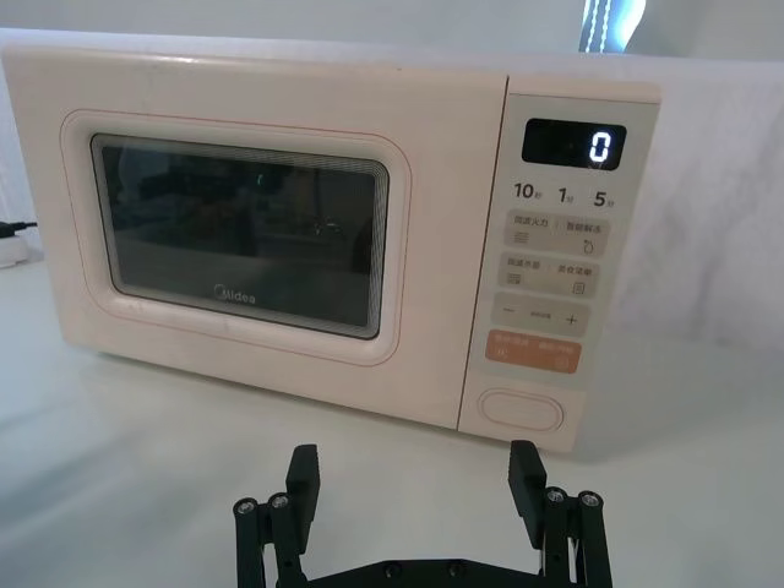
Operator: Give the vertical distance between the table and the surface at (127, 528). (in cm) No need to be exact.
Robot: 0 centimetres.
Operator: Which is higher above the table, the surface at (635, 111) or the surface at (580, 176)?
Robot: The surface at (635, 111).
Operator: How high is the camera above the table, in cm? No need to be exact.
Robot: 24 centimetres.
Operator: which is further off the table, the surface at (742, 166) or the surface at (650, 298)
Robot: The surface at (742, 166).
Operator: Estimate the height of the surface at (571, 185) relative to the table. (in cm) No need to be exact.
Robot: 19 centimetres.
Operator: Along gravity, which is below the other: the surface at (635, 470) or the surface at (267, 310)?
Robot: The surface at (635, 470).
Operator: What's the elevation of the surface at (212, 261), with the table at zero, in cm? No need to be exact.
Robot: 11 centimetres.
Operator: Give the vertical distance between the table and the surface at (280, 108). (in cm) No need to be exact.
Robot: 22 centimetres.
